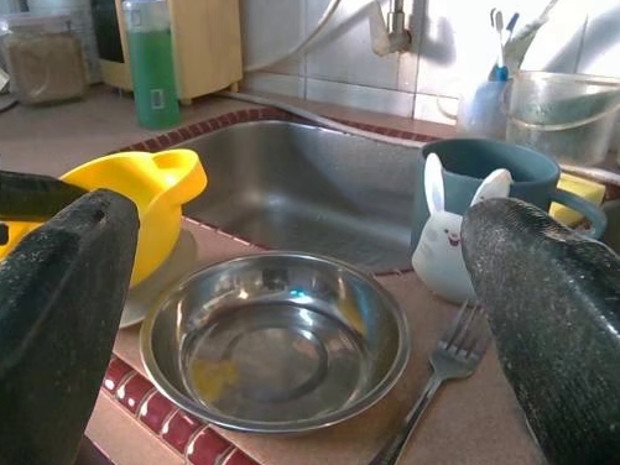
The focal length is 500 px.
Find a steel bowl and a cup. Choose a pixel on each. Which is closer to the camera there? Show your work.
Steel bowl: at (270, 340), depth: about 31.0 cm
Cup: at (468, 160), depth: about 35.8 cm
Comparison: 31.0 < 35.8
Answer: steel bowl
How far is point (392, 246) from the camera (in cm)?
68.7
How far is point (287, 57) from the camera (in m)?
0.84
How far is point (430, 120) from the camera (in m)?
0.71
